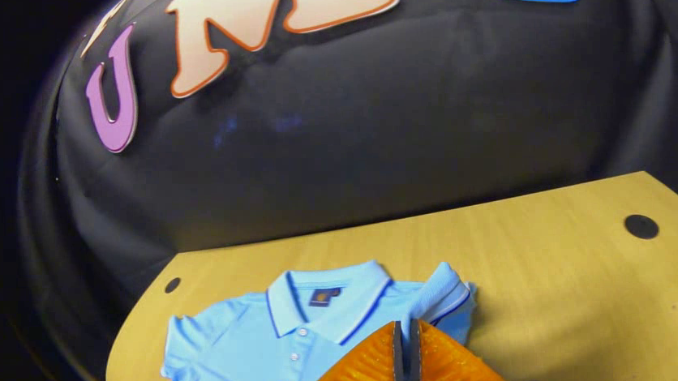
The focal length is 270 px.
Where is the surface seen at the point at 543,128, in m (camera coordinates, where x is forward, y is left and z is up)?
(0.272, -0.279, 0.110)

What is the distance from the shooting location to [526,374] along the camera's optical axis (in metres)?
0.109

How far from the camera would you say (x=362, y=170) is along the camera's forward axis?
35.7 cm

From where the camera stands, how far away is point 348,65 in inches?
11.31

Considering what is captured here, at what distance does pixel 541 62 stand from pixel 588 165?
0.729 feet

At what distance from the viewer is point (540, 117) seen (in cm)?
26.6

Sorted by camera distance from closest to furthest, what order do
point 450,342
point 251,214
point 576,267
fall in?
1. point 450,342
2. point 576,267
3. point 251,214

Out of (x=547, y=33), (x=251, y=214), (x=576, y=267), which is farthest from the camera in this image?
(x=251, y=214)

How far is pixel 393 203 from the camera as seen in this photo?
376mm

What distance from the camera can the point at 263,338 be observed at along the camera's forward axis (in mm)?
250

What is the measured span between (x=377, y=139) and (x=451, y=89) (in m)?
0.120

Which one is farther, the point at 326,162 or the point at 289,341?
the point at 326,162

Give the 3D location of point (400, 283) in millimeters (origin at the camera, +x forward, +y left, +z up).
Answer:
(260, -63, -115)

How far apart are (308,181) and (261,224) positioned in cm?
14.0

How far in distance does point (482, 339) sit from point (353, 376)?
15.5cm

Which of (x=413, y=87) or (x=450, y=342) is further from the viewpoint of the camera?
(x=413, y=87)

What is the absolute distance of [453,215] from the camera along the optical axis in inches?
13.37

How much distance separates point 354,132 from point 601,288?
355mm

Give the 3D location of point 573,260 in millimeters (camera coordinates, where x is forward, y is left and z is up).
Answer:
(178, -240, -82)

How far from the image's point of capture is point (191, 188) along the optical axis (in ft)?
1.374

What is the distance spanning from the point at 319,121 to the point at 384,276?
23.2 cm

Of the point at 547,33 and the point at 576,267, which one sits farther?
the point at 547,33

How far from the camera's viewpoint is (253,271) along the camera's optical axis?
1.298 feet
